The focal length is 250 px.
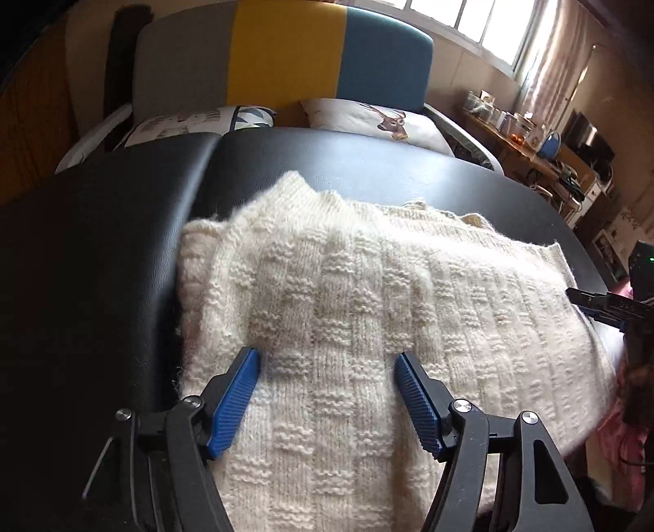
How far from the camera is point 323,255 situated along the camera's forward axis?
146 millimetres

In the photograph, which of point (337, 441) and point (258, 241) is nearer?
point (337, 441)

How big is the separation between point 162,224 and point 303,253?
0.188 m

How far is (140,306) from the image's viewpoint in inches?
6.45

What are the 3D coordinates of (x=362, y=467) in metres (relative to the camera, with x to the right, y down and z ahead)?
(0.017, 0.083, 0.094)

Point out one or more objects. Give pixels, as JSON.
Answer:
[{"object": "black table", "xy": [102, 246]}]

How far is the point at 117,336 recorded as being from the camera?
0.143 meters

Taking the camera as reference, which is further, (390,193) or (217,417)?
(390,193)

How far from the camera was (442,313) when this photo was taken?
0.139 m

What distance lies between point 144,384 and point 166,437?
0.356 ft

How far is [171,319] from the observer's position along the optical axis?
0.167m

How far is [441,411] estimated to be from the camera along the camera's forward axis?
0.070m

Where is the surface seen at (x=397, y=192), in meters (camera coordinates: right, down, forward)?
(0.084, -0.110, 0.271)

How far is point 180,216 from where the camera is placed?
23.6 centimetres

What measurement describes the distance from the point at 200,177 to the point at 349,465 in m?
0.354

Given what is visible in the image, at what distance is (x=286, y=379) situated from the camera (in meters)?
0.111

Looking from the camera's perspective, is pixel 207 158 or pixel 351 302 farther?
pixel 207 158

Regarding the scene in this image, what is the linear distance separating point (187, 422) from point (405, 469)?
9.7 cm
